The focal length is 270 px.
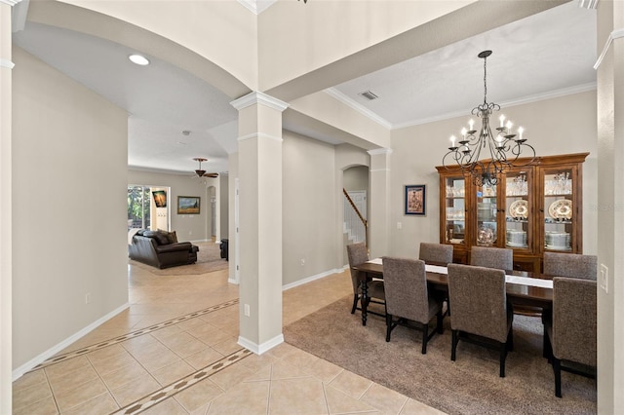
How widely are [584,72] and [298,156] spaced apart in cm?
406

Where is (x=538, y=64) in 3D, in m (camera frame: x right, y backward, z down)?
(2.54, -3.04, -1.60)

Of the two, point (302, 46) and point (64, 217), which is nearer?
point (302, 46)

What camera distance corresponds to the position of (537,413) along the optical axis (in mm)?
1908

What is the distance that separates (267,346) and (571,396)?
2532mm

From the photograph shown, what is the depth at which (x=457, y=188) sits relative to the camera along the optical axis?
4312 mm

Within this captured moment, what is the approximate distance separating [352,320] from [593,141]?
393 cm

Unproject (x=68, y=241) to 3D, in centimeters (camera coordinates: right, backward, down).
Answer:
(-265, -295, 37)

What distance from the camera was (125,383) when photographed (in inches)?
88.7

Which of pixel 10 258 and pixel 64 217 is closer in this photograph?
pixel 10 258

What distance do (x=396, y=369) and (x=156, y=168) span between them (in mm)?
9588

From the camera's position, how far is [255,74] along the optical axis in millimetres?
2656

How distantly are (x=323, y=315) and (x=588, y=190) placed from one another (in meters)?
3.81

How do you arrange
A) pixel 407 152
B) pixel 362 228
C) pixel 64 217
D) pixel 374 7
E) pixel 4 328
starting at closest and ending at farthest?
1. pixel 4 328
2. pixel 374 7
3. pixel 64 217
4. pixel 407 152
5. pixel 362 228

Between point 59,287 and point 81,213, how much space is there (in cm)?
83

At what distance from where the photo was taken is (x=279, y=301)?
2.94 metres

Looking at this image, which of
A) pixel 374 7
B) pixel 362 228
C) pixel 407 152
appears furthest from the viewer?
pixel 362 228

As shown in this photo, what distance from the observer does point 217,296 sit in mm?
4484

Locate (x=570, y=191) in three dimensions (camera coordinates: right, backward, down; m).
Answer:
(3.31, -3.47, -0.21)

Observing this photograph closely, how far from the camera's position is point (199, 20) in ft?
7.04

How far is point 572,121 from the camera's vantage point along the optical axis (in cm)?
367

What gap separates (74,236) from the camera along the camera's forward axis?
119 inches

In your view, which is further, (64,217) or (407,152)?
(407,152)
